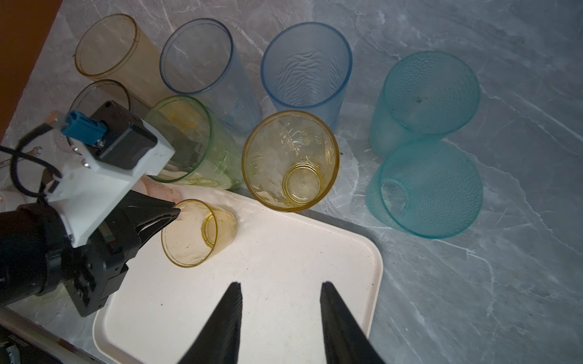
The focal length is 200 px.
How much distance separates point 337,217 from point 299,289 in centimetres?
10.6

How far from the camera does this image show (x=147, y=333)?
0.308 metres

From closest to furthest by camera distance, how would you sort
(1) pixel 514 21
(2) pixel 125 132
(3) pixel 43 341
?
(2) pixel 125 132
(1) pixel 514 21
(3) pixel 43 341

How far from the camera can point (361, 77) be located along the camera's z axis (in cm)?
32.2

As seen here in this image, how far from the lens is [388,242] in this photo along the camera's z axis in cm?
27.3

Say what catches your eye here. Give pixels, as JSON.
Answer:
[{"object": "short yellow translucent glass", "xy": [195, 233]}, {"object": "short teal dimpled glass", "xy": [429, 189]}]

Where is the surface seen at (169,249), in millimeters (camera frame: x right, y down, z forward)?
(-138, 82, 246)

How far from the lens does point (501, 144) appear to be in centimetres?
27.0

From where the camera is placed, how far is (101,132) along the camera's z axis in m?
0.129

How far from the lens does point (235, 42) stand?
37.9cm

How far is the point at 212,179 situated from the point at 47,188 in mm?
123

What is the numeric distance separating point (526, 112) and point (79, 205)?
49.2 centimetres

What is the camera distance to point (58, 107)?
0.433 metres

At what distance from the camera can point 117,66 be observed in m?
0.223

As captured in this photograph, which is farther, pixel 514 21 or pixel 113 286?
pixel 514 21

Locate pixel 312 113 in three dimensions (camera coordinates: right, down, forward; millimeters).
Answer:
(25, -53, 184)

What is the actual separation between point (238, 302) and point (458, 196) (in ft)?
0.639

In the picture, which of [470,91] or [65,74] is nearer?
[470,91]
